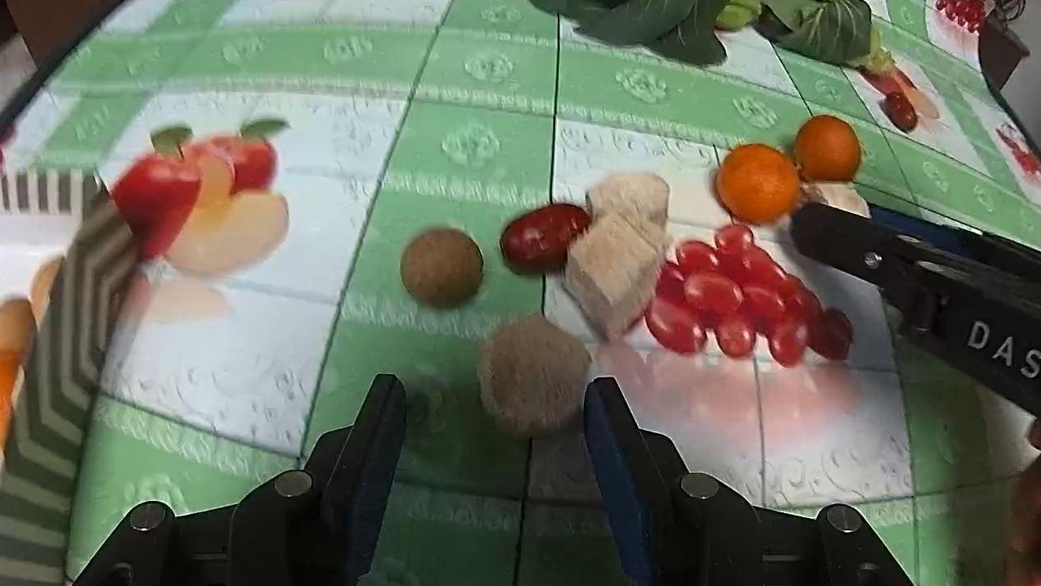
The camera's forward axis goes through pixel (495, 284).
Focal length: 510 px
Query: Identify the fuzzy brown ball and give its position relative to the camera as x, y, z in centimeters, using the axes x right, y up, z forward.
Result: (1.0, -2.7, 11.7)
